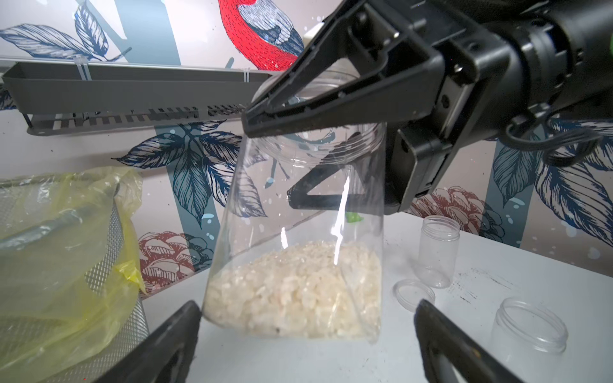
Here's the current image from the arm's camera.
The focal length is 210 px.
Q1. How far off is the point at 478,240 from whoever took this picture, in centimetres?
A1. Measured from the camera, the point at 478,240 is 56 cm away.

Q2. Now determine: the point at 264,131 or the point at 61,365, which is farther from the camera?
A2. For the point at 264,131 versus the point at 61,365, the deeper object is the point at 61,365.

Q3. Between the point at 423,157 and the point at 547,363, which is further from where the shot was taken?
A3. Of the point at 547,363 and the point at 423,157, the one sitting further away is the point at 547,363.

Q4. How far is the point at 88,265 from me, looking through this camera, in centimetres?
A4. The photo places the point at 88,265 at a depth of 15 cm.

